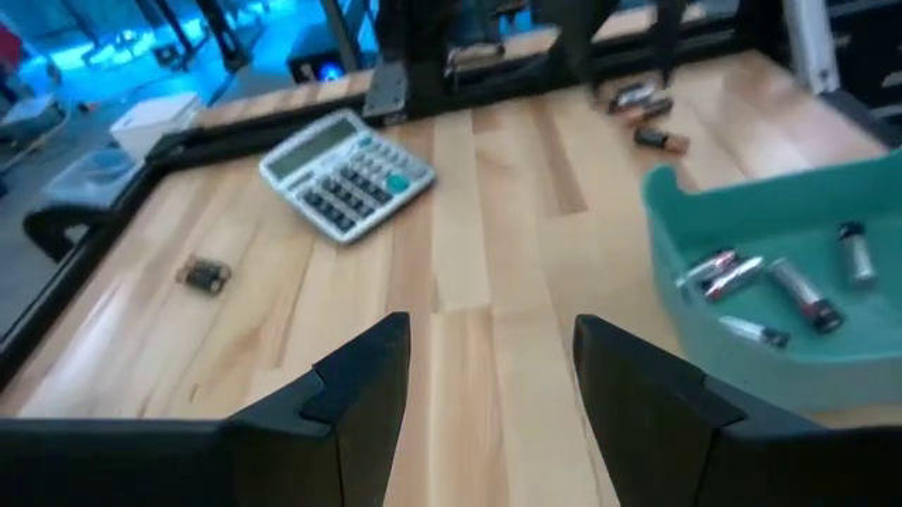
Question: lateral/vertical alignment correction for the dark copper-ended battery at 653,138
I need it in cm. Answer in JSON. Positive means right and down.
Answer: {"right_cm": 16.9, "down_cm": -1.7}

Question: From the tips of the fingers, how far forward along the approach axis is the dark copper-ended battery at 653,138? I need it in cm. Answer in JSON.
Answer: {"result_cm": 33.1}

Question: whats the distance to the dark cylindrical battery at 822,314 from the gripper fingers
I need it in cm. Answer in JSON.
Answer: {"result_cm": 24.9}

